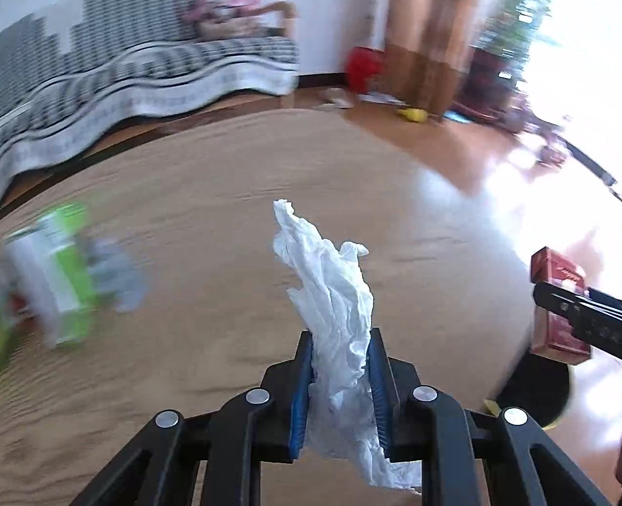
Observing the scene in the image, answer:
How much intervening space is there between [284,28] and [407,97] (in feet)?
3.74

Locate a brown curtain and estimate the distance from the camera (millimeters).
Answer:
[433, 23], 1329 millimeters

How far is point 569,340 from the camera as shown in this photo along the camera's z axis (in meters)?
0.15

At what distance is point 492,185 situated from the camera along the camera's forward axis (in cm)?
124.4

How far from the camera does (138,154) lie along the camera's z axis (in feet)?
1.24

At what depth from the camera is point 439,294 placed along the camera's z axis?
0.807 feet

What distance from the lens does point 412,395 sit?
0.231ft

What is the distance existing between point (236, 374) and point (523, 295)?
282 millimetres

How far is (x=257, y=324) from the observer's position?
0.22 m

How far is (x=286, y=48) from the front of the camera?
0.92 meters

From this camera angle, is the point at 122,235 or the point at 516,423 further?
the point at 122,235

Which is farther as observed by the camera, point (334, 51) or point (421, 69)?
point (334, 51)

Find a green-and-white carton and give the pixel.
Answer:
(62, 286)

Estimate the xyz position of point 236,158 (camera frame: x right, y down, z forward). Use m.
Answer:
(-0.099, -0.124, 0.372)

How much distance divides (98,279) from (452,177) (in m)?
1.38

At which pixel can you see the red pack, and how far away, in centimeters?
(558, 269), 17.9 centimeters

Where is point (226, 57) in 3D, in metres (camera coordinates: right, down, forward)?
(-0.294, -0.652, 0.814)

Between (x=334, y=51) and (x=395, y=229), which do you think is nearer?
(x=395, y=229)

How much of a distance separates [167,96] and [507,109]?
244.4cm

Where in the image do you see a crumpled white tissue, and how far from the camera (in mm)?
(336,310), 109 mm

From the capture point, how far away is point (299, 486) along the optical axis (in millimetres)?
141
